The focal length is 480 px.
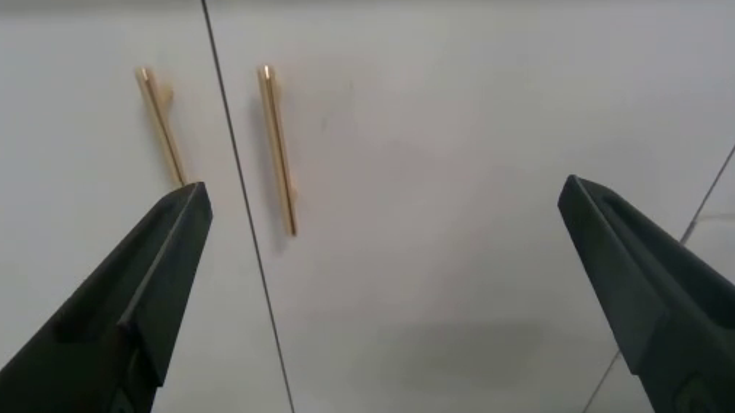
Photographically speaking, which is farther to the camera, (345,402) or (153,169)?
(345,402)

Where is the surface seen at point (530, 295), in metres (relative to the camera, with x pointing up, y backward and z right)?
(-0.088, -0.469, 0.159)

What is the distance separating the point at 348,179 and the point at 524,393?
1.381 ft

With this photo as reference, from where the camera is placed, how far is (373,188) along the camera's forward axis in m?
0.367

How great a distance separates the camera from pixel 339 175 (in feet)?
1.170

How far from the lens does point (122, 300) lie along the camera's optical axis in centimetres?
8.5

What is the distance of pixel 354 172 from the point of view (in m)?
0.355

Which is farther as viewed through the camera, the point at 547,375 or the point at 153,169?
the point at 547,375

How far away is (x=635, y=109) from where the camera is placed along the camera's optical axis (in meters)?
0.332

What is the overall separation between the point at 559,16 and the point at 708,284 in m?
0.236

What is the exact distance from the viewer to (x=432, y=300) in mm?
465

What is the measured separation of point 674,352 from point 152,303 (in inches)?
3.76

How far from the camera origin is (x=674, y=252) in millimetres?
97

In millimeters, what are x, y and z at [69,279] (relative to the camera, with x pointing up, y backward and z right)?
(-67, -419, -273)

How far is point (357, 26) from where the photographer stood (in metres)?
0.281

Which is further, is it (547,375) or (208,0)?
(547,375)

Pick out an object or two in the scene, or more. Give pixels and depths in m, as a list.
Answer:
- cabinet doors [368,240]: 0.406 m

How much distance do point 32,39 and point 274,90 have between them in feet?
0.470
